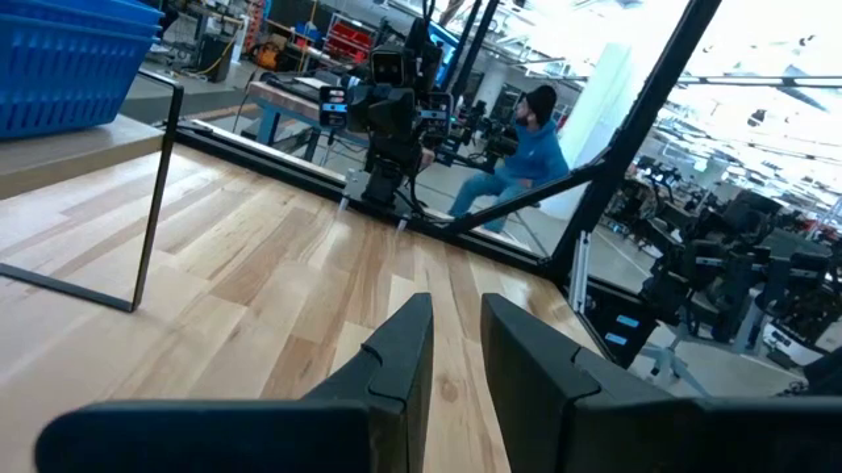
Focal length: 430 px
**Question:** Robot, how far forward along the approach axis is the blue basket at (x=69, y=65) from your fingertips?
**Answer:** About 115 mm, forward only.

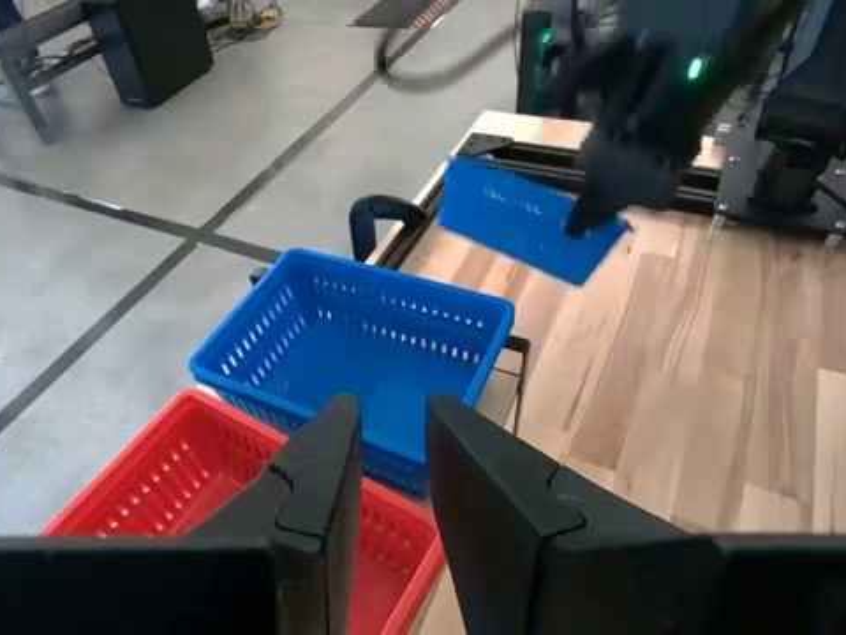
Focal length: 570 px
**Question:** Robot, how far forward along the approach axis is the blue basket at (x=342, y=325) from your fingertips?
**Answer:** About 276 mm, forward only.

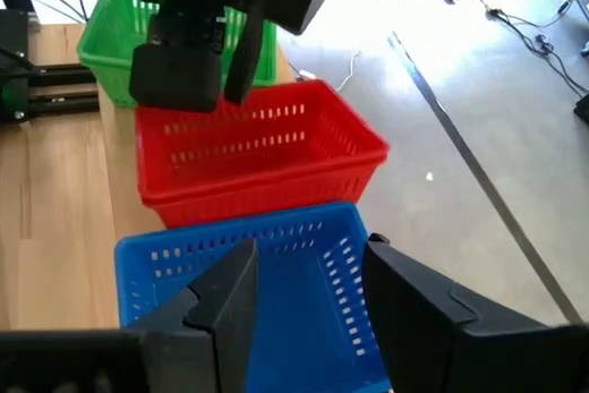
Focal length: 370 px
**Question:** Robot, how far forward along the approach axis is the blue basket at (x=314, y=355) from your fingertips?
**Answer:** About 102 mm, forward only.

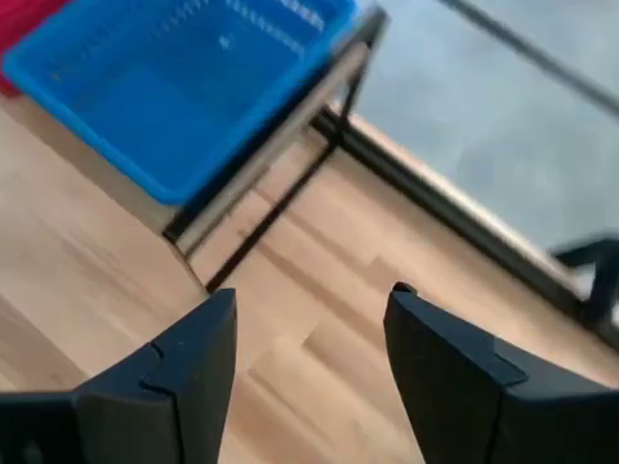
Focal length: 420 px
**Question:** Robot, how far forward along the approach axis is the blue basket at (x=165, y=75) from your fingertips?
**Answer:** About 200 mm, forward only.

